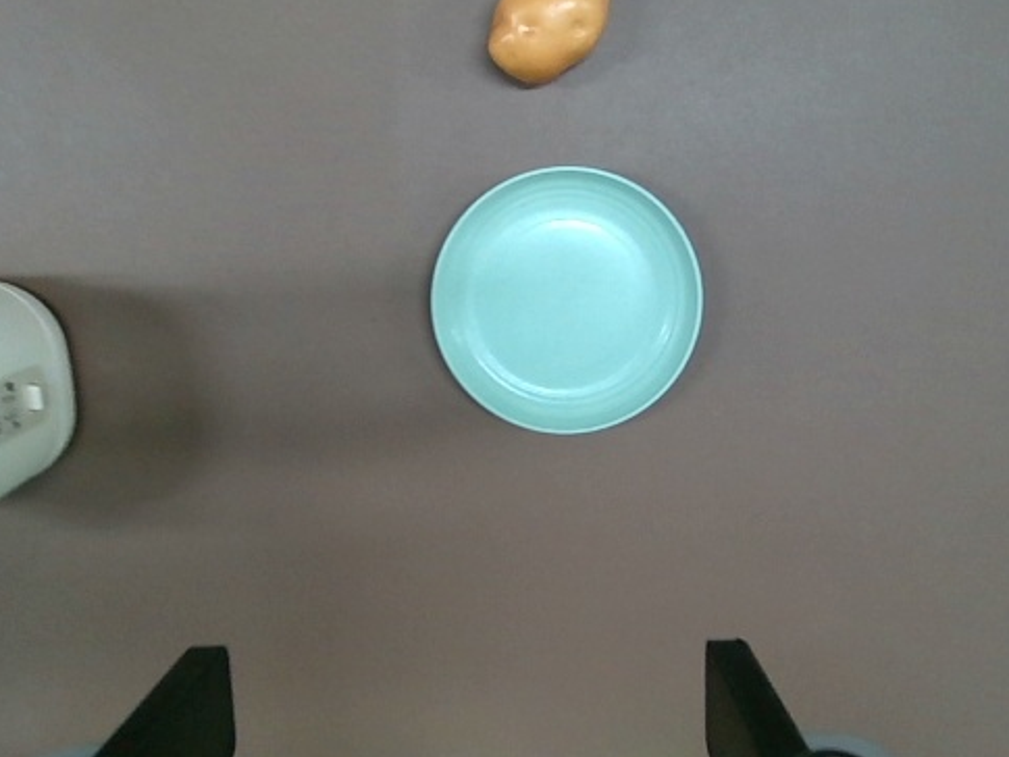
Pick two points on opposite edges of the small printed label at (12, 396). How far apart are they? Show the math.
Real size ≈ 4.0 cm
Opposite edges: (4, 377), (25, 429)
Size in the image = √((25 − 4)² + (429 − 377)²) = 56 px
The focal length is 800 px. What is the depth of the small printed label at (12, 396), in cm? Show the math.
Distance from the camera = focal length × real size ÷ size in the image = 800 × 4.0 ÷ 56 = 57.1 cm
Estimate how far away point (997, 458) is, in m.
0.64
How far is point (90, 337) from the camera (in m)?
0.63
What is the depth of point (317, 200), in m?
0.60
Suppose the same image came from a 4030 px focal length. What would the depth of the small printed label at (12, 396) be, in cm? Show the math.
Distance from the camera = focal length × real size ÷ size in the image = 4030 × 4.0 ÷ 56 = 287.9 cm
